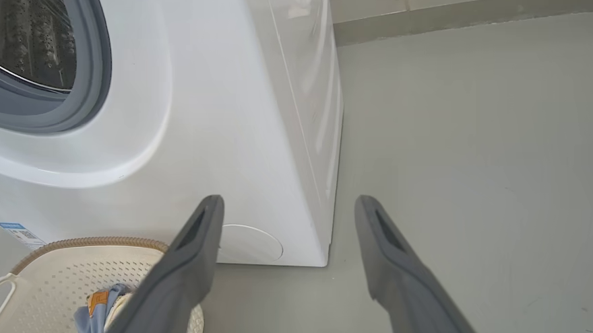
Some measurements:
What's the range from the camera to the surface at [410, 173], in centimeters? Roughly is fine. I'd estimate 59 cm.
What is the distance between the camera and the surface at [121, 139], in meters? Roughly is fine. I'd say 0.36 m.
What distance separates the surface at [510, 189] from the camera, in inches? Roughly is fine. Maybe 21 in.
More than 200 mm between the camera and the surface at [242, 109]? Yes.
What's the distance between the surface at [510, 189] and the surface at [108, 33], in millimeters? Estimated: 566 mm.
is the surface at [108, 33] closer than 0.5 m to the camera Yes.
